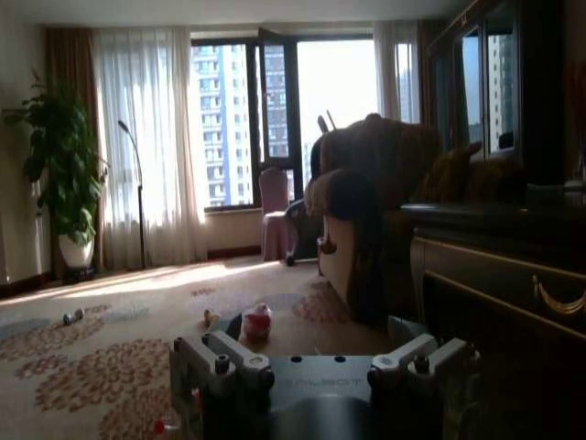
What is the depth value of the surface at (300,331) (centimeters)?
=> Roughly 162.9 centimeters.
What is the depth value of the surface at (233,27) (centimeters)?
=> Roughly 398.0 centimeters.
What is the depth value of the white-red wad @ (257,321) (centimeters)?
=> Roughly 153.4 centimeters.
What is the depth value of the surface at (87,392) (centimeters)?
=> Roughly 122.2 centimeters.
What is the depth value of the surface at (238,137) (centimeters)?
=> Roughly 422.1 centimeters.
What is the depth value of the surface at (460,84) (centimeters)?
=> Roughly 363.8 centimeters.
